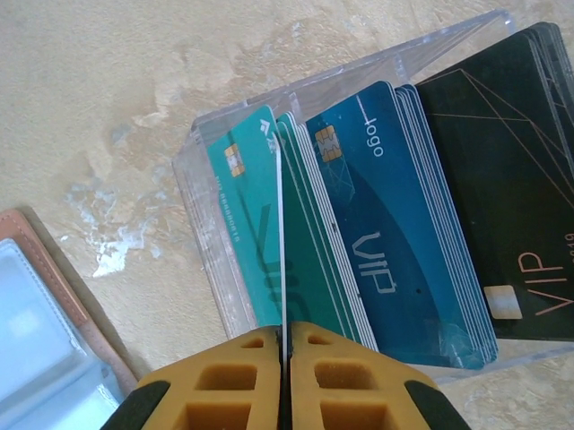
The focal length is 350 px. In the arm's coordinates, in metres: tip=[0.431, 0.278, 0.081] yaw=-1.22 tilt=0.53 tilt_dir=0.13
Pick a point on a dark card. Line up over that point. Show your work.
Dark card: pixel (493, 118)
Going straight down, the gripper lands at: (278, 317)
Error right in the image ≈ 0.059 m
Error up in the image ≈ 0.060 m
Image right, in the arm's axes = (cos(yaw), sin(yaw)) = (cos(-1.22), sin(-1.22)) = (0.344, -0.939)
Image up, in the arm's axes = (-sin(yaw), cos(yaw)) = (0.939, 0.344)
Move = error right · image right + error up · image up = 0.059 · (0.344, -0.939) + 0.060 · (0.939, 0.344) = (0.077, -0.035) m
New position = tip + move = (0.431, 0.278) + (0.077, -0.035) = (0.508, 0.243) m
Distance to move = √(0.077² + (-0.035)²) = 0.085 m
Already lined up (within 0.02 m)? 0.085 ≥ 0.02, so no
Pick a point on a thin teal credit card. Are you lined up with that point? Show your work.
Thin teal credit card: pixel (244, 157)
Going straight down, the gripper lands at: (278, 317)
Error right in the image ≈ -0.011 m
Error up in the image ≈ 0.053 m
Image right, in the arm's axes = (cos(yaw), sin(yaw)) = (cos(-1.22), sin(-1.22)) = (0.344, -0.939)
Image up, in the arm's axes = (-sin(yaw), cos(yaw)) = (0.939, 0.344)
Move = error right · image right + error up · image up = -0.011 · (0.344, -0.939) + 0.053 · (0.939, 0.344) = (0.046, 0.029) m
New position = tip + move = (0.431, 0.278) + (0.046, 0.029) = (0.477, 0.307) m
Distance to move = √(0.046² + 0.029²) = 0.054 m
Lined up (within 0.02 m)? 0.054 ≥ 0.02, so no
